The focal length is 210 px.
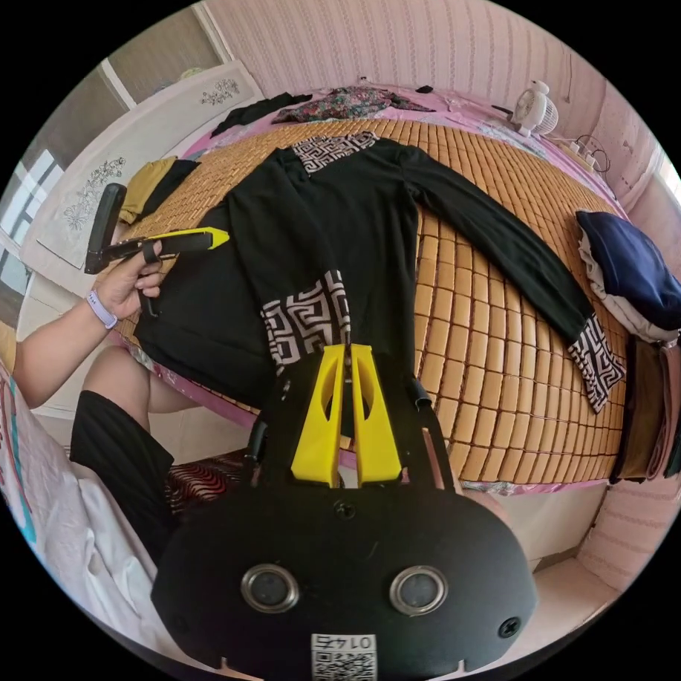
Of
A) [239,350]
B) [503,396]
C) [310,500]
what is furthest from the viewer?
[239,350]

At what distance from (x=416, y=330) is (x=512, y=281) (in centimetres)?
15.1

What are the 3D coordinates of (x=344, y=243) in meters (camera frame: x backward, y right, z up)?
(-0.249, 0.005, 0.123)

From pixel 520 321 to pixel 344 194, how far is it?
1.003 feet

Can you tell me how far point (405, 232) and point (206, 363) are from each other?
301mm

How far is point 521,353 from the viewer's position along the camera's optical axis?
0.596 feet

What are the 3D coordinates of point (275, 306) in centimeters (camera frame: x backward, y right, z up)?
(-23.5, -7.6, 4.0)

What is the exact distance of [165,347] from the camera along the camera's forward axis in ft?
0.804

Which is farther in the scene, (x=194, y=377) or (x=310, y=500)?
(x=194, y=377)

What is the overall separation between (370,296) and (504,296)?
16.9cm

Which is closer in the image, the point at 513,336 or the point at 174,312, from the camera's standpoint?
the point at 513,336

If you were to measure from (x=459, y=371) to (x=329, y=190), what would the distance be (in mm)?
325

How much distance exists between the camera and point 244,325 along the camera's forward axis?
9.38 inches

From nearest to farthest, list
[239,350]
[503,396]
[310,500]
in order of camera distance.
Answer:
[310,500], [503,396], [239,350]

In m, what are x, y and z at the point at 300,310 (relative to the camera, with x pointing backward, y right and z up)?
(-0.226, -0.044, 0.033)

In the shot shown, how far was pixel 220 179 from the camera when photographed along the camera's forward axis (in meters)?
0.413

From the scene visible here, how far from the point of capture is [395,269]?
222 mm

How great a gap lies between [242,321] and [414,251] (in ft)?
0.737

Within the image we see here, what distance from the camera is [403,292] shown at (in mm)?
208

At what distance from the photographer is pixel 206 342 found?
23.8 centimetres

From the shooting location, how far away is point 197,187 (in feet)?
1.440

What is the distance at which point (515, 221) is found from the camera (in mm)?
224
